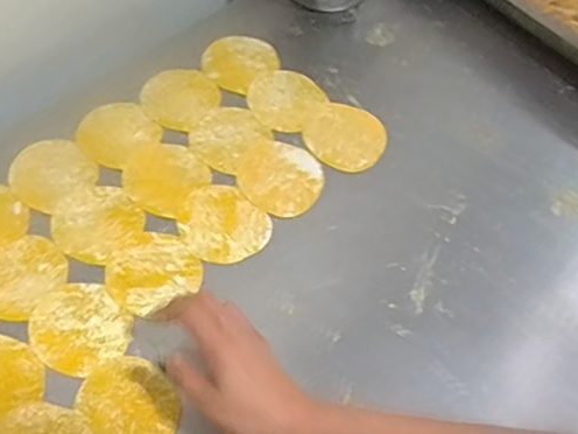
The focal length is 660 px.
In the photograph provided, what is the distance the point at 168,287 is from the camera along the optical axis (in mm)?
586

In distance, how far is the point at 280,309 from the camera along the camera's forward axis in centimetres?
58.2

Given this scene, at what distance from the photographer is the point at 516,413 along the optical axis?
53.7 centimetres

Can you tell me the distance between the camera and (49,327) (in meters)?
0.563

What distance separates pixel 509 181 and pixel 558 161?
0.212 feet

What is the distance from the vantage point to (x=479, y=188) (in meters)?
0.647

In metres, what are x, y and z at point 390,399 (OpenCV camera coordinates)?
(0.085, 0.152, 0.545)

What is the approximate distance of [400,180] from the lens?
2.132 ft

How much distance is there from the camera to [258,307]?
0.582 metres

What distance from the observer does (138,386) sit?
538 mm

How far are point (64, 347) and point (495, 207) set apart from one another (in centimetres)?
41.6

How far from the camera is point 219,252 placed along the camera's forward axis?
0.605 metres

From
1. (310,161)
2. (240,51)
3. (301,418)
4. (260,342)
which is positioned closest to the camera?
(301,418)

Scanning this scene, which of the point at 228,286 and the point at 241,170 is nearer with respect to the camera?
the point at 228,286

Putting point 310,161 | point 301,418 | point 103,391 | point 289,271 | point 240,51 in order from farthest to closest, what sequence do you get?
point 240,51 > point 310,161 > point 289,271 > point 103,391 > point 301,418

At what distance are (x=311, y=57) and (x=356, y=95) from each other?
74mm

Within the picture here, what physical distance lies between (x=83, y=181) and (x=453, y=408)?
0.396 meters

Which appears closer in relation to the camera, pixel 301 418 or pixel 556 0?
pixel 301 418

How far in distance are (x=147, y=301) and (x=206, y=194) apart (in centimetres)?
12.0

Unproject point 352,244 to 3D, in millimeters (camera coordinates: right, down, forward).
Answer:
(59, 26, 613)

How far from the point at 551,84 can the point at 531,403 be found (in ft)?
1.200

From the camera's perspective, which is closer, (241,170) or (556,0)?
(241,170)

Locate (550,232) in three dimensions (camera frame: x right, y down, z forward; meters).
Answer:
(0.252, 0.015, 0.628)
